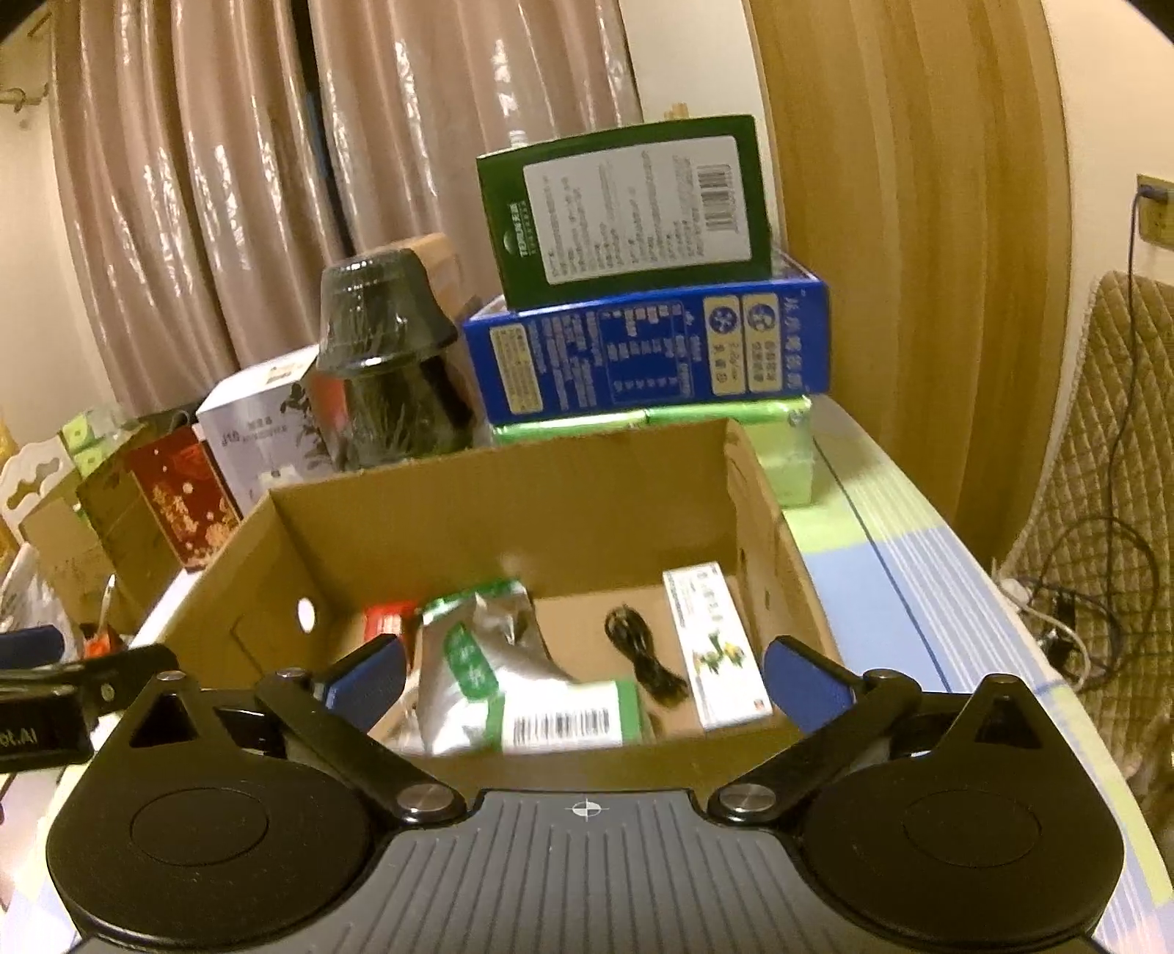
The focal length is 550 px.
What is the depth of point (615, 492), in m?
0.353
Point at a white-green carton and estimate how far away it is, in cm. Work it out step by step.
Pixel: (716, 646)
Endpoints: (682, 654), (747, 635)
Span in pixels = √((747 - 682)² + (654 - 635)²) = 68 px
Physical span ≈ 4.0 cm
Distance from the camera = focal length × physical span / span in pixels = 550 × 4.0 / 68 = 32.4 cm
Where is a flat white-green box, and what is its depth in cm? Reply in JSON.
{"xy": [566, 716], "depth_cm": 18.2}
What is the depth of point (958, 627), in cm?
30.2
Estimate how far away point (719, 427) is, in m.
0.323
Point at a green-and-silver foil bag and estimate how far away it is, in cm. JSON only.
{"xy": [478, 661], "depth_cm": 27.4}
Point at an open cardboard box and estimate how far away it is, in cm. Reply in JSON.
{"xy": [514, 514], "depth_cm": 36.6}
